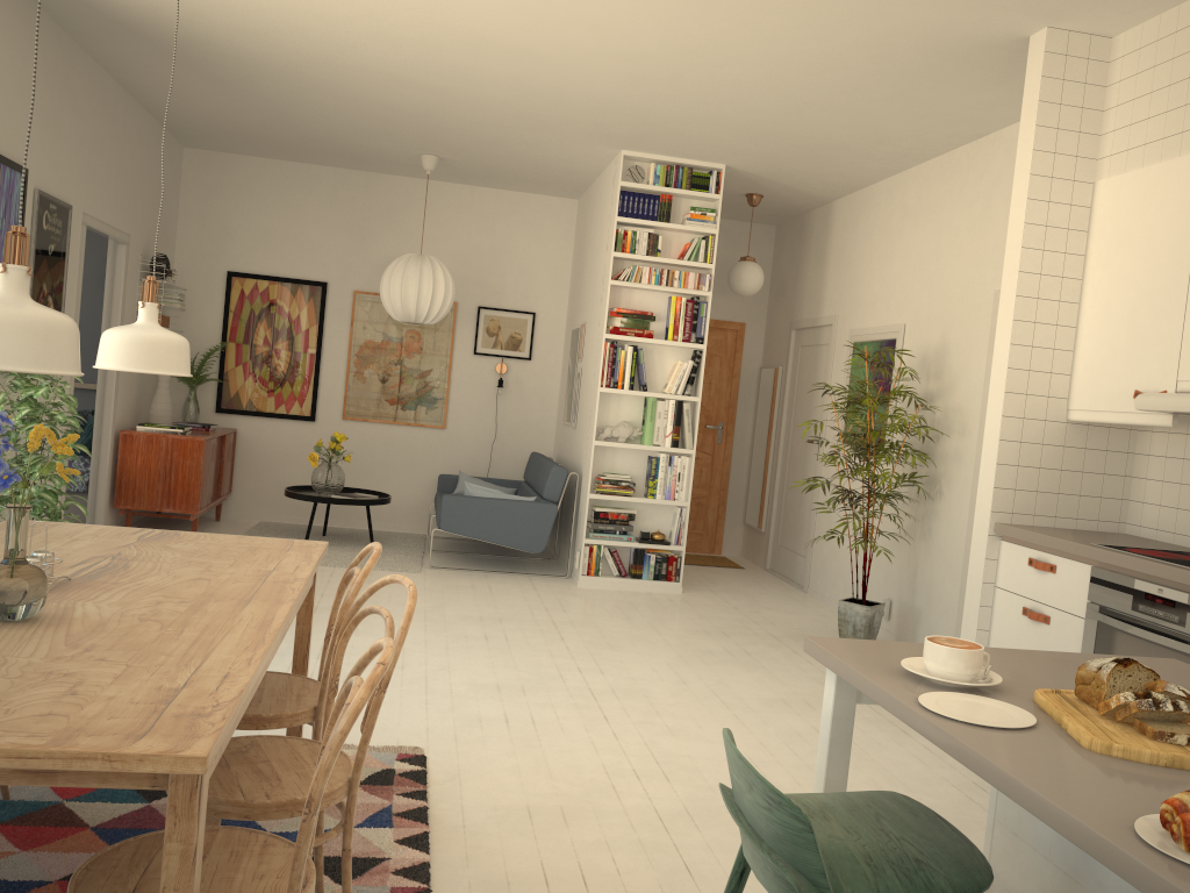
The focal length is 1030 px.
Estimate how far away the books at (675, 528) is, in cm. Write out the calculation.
Opposite edges: (679, 507), (674, 545)
Actual size ~ 26.5 cm
Apparent size = sqrt((679 - 674)**2 + (545 - 507)**2) = 38 px
Distance = focal length * actual size / apparent size = 1030 * 26.5 / 38 = 718.3 cm
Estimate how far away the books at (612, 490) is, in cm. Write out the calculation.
Opposite edges: (595, 489), (634, 493)
Actual size ~ 26.8 cm
Apparent size = sqrt((634 - 595)**2 + (493 - 489)**2) = 39 px
Distance = focal length * actual size / apparent size = 1030 * 26.8 / 39 = 707.8 cm
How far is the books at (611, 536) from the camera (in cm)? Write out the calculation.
Opposite edges: (589, 534), (634, 538)
Actual size ~ 30.9 cm
Apparent size = sqrt((634 - 589)**2 + (538 - 534)**2) = 45 px
Distance = focal length * actual size / apparent size = 1030 * 30.9 / 45 = 707.3 cm
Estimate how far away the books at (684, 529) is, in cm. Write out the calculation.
Opposite edges: (684, 509), (683, 545)
Actual size ~ 25.2 cm
Apparent size = sqrt((684 - 683)**2 + (545 - 509)**2) = 36 px
Distance = focal length * actual size / apparent size = 1030 * 25.2 / 36 = 721.0 cm
